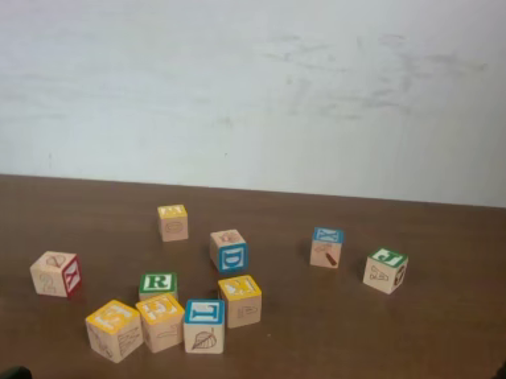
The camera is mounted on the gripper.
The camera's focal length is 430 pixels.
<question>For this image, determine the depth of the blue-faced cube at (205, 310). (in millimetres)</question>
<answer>340 millimetres</answer>
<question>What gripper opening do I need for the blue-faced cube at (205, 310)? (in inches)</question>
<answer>1.2 inches</answer>
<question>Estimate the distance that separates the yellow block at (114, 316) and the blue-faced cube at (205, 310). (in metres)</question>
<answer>0.070 metres</answer>
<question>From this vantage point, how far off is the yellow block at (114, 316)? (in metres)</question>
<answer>0.332 metres</answer>
